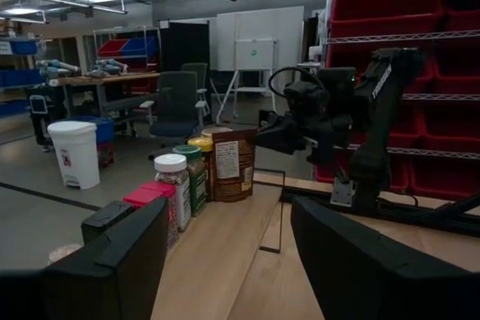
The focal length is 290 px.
the brown pouch distance from fingertips ... 38.5 centimetres
the green jar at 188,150 distance along gripper axis ... 32.3 centimetres
gripper lateral delta to the green jar ... 3.7 centimetres left
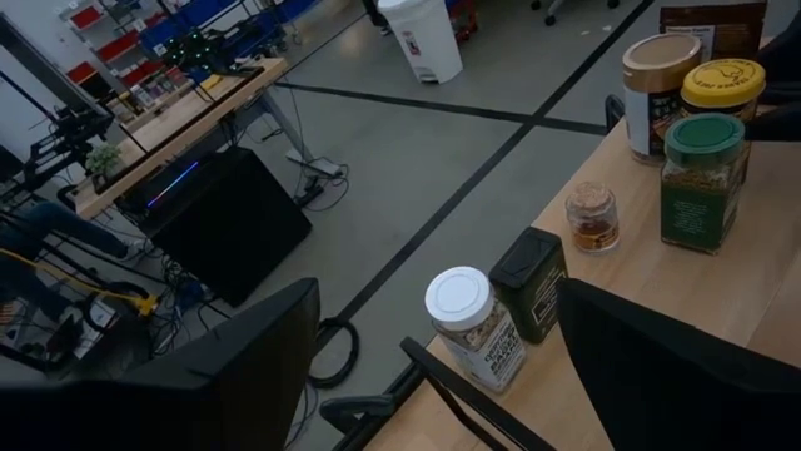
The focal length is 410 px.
the white-lidded jar at 473,325 distance from fingertips ... 15.8 centimetres
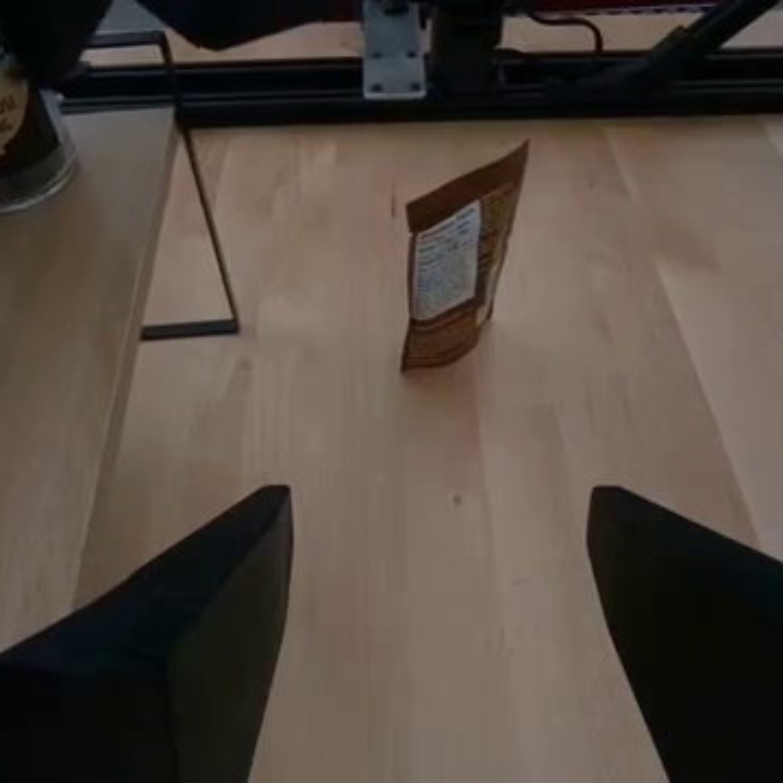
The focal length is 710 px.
the brown pouch at 464,214 distance from fingertips ... 25.3 centimetres
